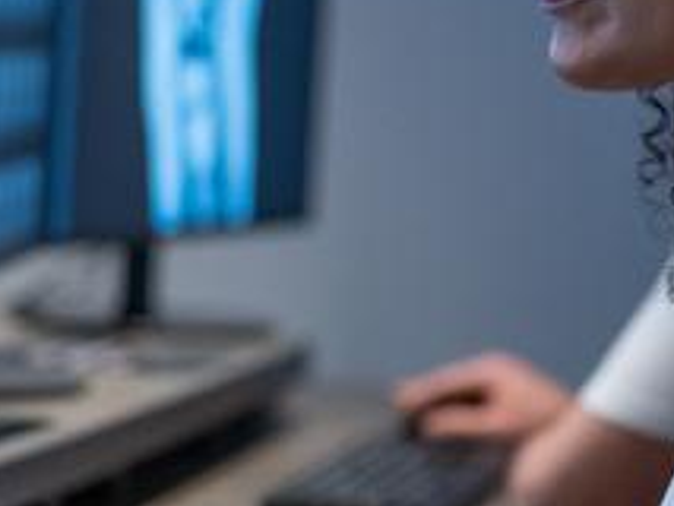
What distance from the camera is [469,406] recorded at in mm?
2923

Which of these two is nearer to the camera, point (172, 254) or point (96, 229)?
point (96, 229)

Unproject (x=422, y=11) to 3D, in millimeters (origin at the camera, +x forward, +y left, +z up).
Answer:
(3797, -111, 316)

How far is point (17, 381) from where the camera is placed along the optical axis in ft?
8.36

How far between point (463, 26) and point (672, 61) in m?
2.36

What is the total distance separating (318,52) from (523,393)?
0.61 meters

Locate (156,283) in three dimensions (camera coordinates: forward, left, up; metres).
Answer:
(3.27, 0.20, -0.03)

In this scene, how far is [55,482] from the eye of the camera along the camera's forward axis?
7.36 feet

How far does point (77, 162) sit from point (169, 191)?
0.56ft

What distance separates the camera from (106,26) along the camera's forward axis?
2.88m

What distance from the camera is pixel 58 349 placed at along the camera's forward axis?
2.92m

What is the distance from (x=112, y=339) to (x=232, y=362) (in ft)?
0.71

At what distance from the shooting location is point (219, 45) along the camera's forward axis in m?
3.10

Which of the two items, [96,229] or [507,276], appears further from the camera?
[507,276]

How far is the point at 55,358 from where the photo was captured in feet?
9.25

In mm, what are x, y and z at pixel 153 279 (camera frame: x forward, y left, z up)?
(3238, 205, -30)

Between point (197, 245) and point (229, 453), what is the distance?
1.10m

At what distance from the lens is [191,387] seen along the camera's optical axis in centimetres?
270

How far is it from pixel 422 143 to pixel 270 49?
2.05ft

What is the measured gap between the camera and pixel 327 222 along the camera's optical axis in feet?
12.7
